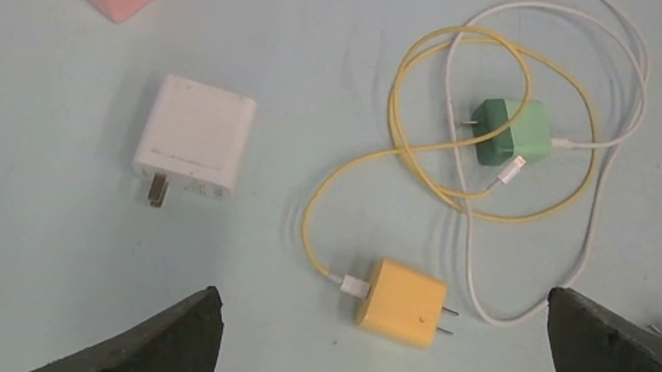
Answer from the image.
Someone wants to drag the yellow plug to the white charger. Do they drag it right or left in the picture?
left

Can you tell me if the yellow plug is too wide for a gripper that opens to 90 millimetres? Return a boolean.
false

To drag the yellow plug across to the white charger, does it go up or down in the image?
up

From what you can see, is the white charger too wide to fit between fingers opened to 85 millimetres? Return a boolean.
false

